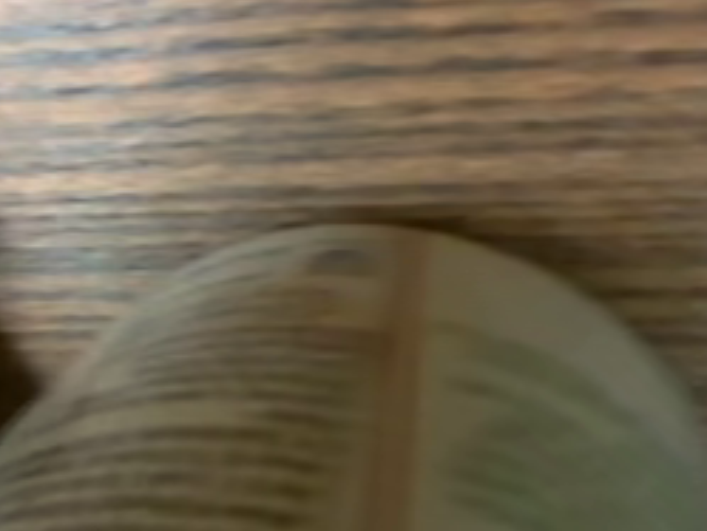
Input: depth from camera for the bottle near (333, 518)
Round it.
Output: 2 inches
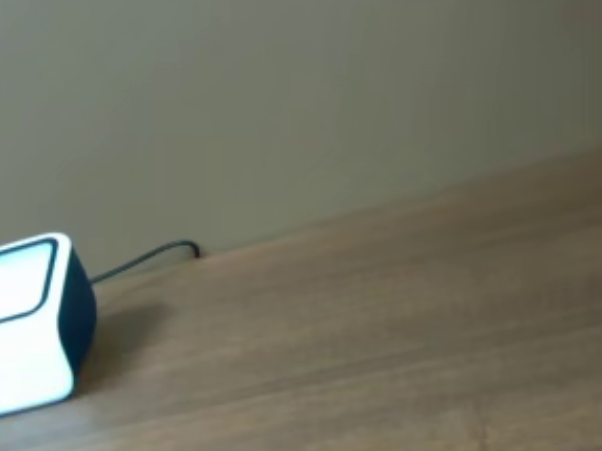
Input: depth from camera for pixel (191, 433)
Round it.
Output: 16 inches
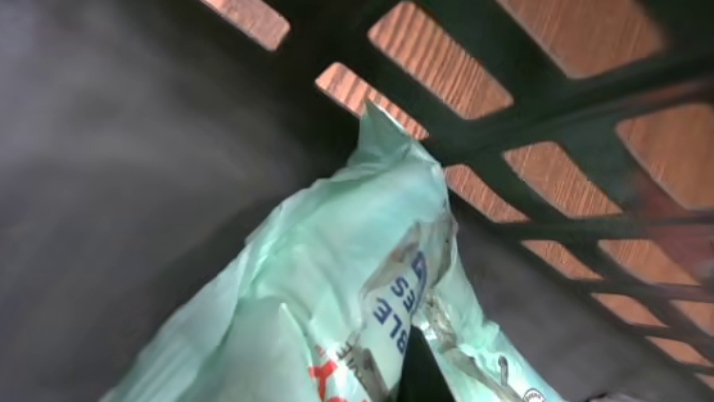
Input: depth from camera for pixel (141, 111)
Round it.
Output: 5 inches
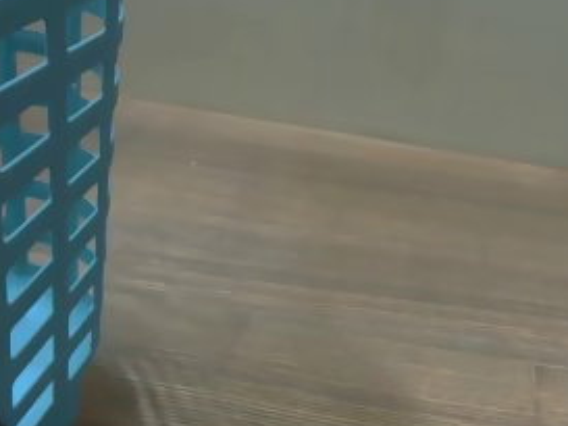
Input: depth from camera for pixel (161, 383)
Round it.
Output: 14 inches
